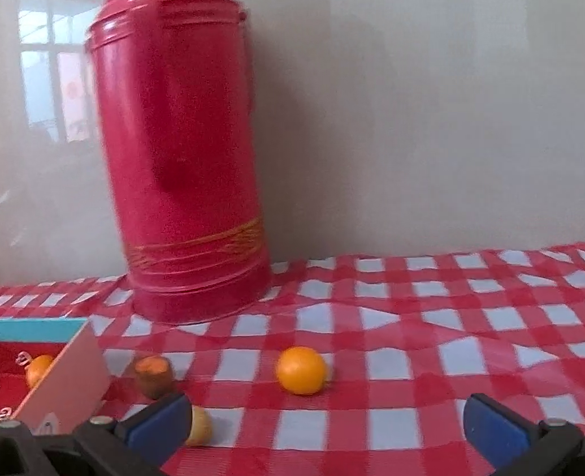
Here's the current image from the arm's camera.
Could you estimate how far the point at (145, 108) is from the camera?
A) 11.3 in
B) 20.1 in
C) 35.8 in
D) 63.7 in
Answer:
A) 11.3 in
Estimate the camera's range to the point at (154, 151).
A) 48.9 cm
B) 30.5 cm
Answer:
B) 30.5 cm
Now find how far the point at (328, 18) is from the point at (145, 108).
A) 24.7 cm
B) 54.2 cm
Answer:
A) 24.7 cm
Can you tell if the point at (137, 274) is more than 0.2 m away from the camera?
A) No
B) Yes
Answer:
B) Yes
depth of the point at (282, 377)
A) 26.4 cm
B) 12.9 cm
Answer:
A) 26.4 cm
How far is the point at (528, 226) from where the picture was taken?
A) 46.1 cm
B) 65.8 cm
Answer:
A) 46.1 cm
